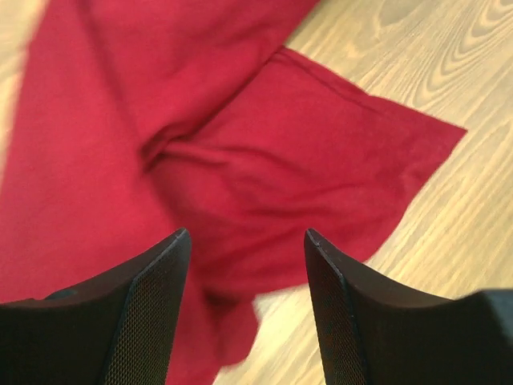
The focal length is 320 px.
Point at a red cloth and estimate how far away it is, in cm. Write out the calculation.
Pixel: (168, 115)
Endpoints: (23, 85), (371, 254)
Size in the image = √((371 − 23)² + (254 − 85)²) = 387 px
True size ≈ 27.8 cm
Depth = focal length × true size ÷ size in the image = 320 × 27.8 ÷ 387 = 23.0 cm
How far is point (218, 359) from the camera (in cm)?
20.7
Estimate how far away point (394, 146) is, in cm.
26.2
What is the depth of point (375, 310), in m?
0.06
